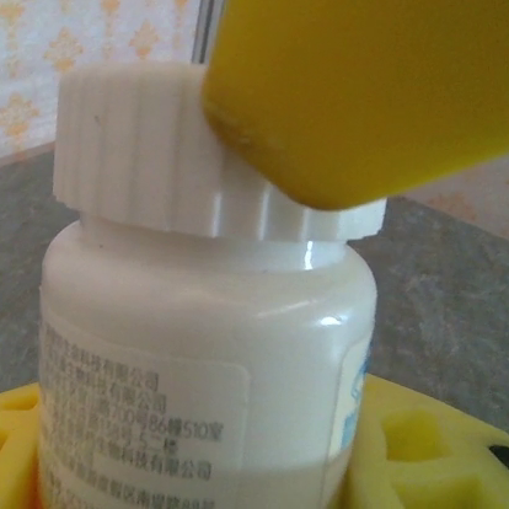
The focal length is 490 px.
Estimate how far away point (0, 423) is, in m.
0.07
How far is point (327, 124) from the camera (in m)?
0.04
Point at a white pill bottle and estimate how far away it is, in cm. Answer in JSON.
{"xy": [202, 338], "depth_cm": 4.9}
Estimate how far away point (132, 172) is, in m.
0.05
